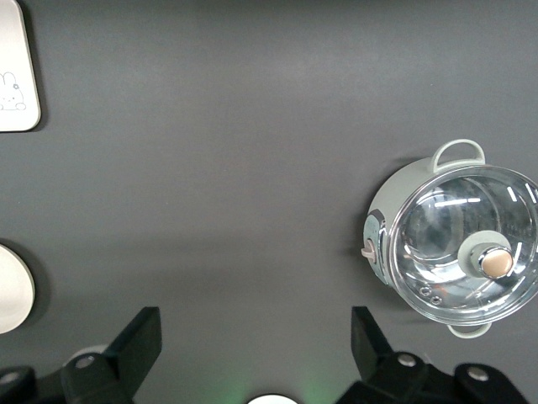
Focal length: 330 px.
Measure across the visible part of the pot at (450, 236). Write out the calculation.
Physical size ≈ 23.5 cm
Edge pixels: (412, 307), (507, 169)
Apparent size = √((507 - 412)² + (307 - 169)²) = 168 px
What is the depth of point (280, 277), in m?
0.62
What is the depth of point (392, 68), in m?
0.54
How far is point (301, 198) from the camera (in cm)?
58.8
